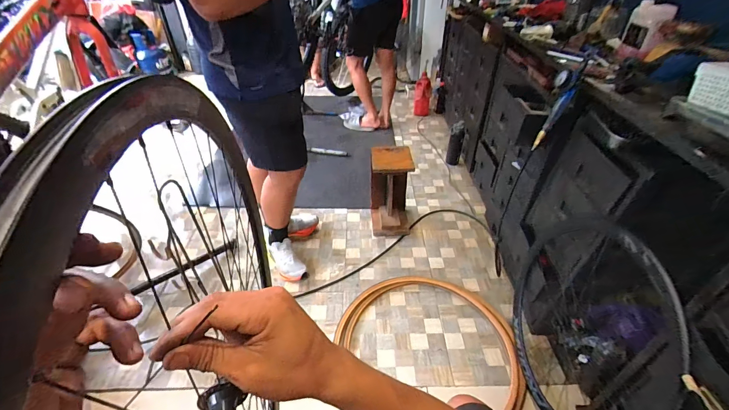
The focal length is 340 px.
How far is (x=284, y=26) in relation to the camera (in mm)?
1095

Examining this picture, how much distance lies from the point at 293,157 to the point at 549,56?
1.039 m

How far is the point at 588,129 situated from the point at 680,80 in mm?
269

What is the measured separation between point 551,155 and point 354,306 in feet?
3.120

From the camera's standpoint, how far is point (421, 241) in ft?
5.650

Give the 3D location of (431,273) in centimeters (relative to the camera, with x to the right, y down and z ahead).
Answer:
(31.0, 31.5, 157.6)

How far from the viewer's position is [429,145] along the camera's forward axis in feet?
8.130

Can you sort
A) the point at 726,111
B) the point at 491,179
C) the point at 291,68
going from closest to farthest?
the point at 726,111
the point at 291,68
the point at 491,179

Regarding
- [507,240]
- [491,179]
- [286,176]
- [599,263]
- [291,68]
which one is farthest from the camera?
[491,179]

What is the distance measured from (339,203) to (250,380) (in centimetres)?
191.1

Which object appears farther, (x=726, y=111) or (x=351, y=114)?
(x=351, y=114)

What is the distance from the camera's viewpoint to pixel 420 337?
4.290 ft

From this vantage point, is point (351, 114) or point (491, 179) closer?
point (491, 179)

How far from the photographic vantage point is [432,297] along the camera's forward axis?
1.452 metres

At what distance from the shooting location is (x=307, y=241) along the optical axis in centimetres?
169.0

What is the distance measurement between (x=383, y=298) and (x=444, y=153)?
4.244 feet

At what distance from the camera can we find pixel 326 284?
1513 mm

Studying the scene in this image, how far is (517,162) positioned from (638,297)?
69.4 cm

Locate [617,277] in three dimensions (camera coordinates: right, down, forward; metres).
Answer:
(0.731, 0.209, 0.988)

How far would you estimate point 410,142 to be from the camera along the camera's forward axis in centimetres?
256.4

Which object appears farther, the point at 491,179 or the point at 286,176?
the point at 491,179

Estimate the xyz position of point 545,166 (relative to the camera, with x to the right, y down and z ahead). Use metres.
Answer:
(0.674, -0.144, 1.273)

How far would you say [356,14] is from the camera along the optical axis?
2124 mm
